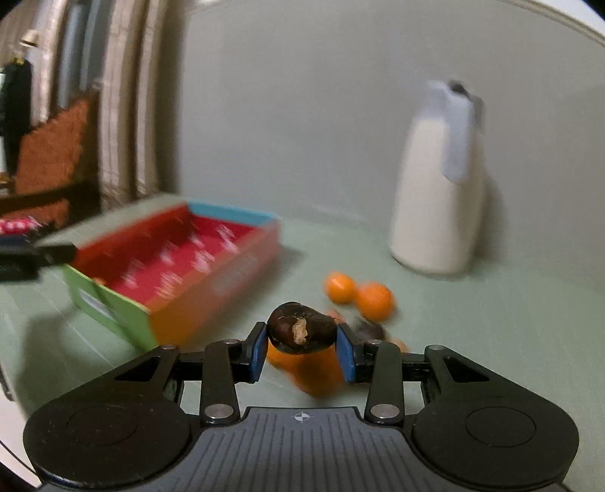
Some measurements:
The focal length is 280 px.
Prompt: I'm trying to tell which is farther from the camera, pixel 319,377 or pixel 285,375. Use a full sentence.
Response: In this photo, of pixel 319,377 and pixel 285,375, the more distant one is pixel 285,375.

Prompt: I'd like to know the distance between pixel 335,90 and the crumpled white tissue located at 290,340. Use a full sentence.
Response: I can't tell, because I don't see any crumpled white tissue.

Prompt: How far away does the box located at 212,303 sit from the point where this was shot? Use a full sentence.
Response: The range from the camera to the box located at 212,303 is 258 mm.

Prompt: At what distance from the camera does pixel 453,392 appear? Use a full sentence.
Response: The picture puts pixel 453,392 at a depth of 60 mm.

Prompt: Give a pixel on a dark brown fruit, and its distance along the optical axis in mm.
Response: 302,331, 124 mm

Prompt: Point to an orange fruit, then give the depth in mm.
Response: 317,373, 183 mm

